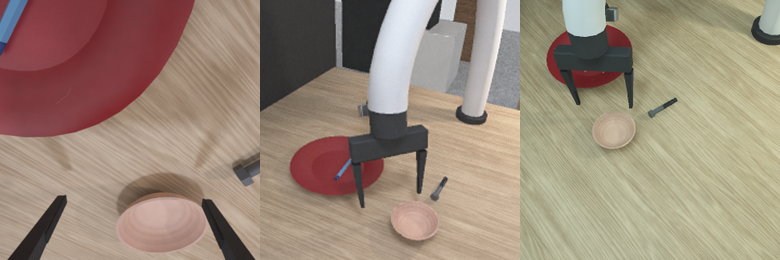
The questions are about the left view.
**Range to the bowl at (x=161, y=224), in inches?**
about 8.3 in

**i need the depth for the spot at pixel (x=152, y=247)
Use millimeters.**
about 208 mm

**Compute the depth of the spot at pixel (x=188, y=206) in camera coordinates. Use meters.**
about 0.191 m

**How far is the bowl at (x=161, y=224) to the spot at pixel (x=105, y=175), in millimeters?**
about 86 mm

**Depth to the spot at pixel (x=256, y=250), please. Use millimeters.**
about 248 mm

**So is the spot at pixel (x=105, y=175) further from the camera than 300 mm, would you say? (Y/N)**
N

